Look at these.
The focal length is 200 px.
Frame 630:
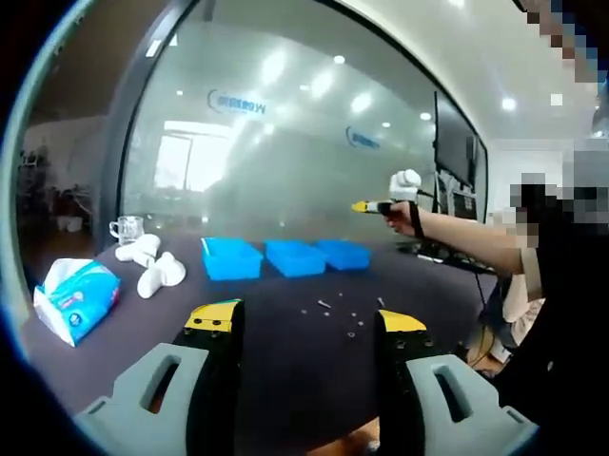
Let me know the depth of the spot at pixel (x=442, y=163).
0.727 m.
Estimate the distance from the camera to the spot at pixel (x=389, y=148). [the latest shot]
1.070 m.
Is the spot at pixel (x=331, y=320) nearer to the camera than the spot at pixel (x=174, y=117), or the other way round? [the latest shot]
The spot at pixel (x=331, y=320).
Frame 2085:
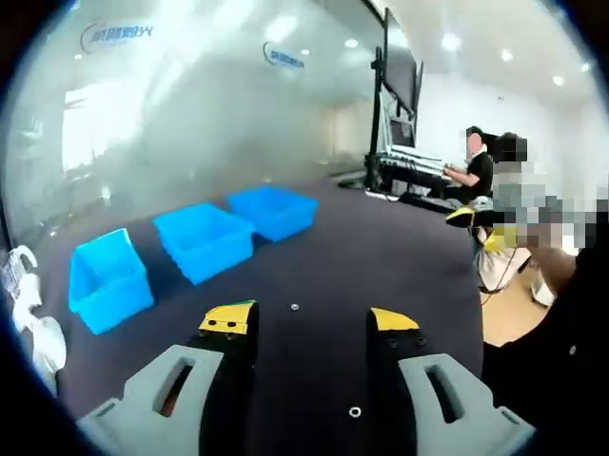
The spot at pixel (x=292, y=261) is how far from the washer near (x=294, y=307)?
0.096 m.
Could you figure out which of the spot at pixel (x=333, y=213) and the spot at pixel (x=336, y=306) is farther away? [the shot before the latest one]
The spot at pixel (x=333, y=213).
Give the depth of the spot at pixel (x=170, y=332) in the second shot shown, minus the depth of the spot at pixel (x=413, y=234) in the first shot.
-0.279 m.
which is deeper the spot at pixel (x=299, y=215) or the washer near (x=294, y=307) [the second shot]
The spot at pixel (x=299, y=215).
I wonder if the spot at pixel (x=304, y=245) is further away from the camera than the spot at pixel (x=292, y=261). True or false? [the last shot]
True.
